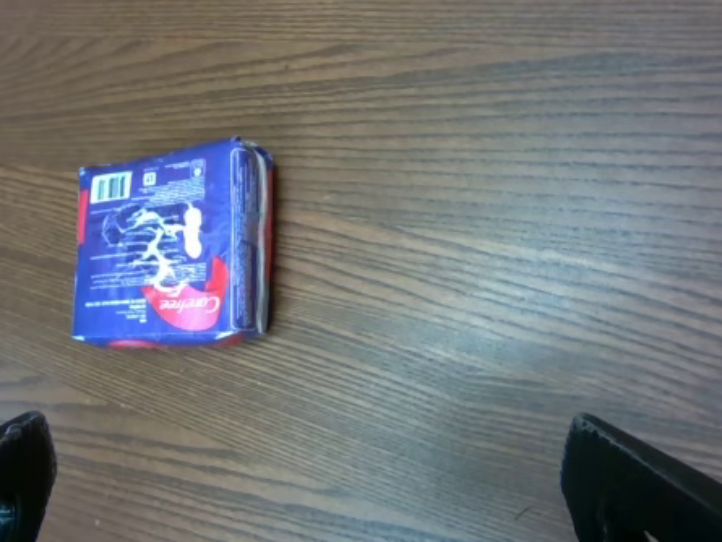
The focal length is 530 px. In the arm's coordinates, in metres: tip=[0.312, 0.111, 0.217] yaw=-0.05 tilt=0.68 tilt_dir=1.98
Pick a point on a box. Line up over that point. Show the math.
Box: at (174, 229)
Where the gripper would land: (440, 373)
Error right in the image: about -0.146 m
Error up in the image: about 0.084 m
Image right, in the arm's axes = (cos(yaw), sin(yaw)) = (cos(-0.05), sin(-0.05)) = (0.999, -0.050)
Image up, in the arm's axes = (-sin(yaw), cos(yaw)) = (0.050, 0.999)
Move = error right * image right + error up * image up = -0.146 * (0.999, -0.050) + 0.084 * (0.050, 0.999) = (-0.142, 0.091) m
Goal = tip + move = (0.312, 0.111) + (-0.142, 0.091) = (0.170, 0.202) m
Distance to move = sqrt((-0.142)^2 + 0.091^2) = 0.169 m
Already lined up (within 0.02 m)? 0.169 >= 0.02, so no
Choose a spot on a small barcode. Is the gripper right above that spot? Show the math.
Small barcode: at (109, 189)
Where the gripper would land: (440, 373)
Error right in the image: about -0.200 m
Error up in the image: about 0.115 m
Image right, in the arm's axes = (cos(yaw), sin(yaw)) = (cos(-0.05), sin(-0.05)) = (0.999, -0.050)
Image up, in the arm's axes = (-sin(yaw), cos(yaw)) = (0.050, 0.999)
Move = error right * image right + error up * image up = -0.200 * (0.999, -0.050) + 0.115 * (0.050, 0.999) = (-0.194, 0.125) m
Goal = tip + move = (0.312, 0.111) + (-0.194, 0.125) = (0.118, 0.236) m
Distance to move = sqrt((-0.194)^2 + 0.125^2) = 0.231 m
Lined up (within 0.02 m)? 0.231 >= 0.02, so no
